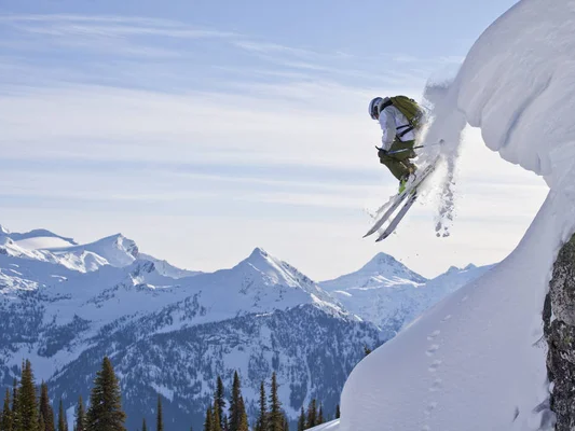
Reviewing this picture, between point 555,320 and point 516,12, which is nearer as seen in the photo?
point 555,320

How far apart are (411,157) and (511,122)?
15.4 feet

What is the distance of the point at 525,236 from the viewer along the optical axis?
12354mm

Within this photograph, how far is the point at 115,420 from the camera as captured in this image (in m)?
44.8

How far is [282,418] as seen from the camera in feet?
195

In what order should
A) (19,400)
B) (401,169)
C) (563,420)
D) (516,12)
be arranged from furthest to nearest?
(19,400) → (401,169) → (516,12) → (563,420)

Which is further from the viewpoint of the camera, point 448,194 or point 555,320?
point 448,194

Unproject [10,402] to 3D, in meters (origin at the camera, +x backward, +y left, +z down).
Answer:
(-75.84, 27.11, 18.30)

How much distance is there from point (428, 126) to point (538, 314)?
5006 mm

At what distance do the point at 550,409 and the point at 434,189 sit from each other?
640cm

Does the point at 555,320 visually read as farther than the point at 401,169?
No

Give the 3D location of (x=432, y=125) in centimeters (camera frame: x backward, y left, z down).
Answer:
(-1411, -264, -165)

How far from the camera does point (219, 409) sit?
68987 millimetres

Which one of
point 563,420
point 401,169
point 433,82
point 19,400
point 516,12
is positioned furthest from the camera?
point 19,400

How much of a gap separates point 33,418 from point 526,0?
166 ft

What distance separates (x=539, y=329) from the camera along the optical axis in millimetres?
10458

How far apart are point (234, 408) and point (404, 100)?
59692mm

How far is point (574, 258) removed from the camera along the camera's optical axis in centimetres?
850

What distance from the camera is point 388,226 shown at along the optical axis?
16.3 metres

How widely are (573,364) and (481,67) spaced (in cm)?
460

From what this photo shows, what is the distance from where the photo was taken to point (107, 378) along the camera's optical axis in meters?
44.5

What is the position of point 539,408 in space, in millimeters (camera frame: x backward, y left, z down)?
(-9632, -3152, 2418)

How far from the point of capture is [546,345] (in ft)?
32.5
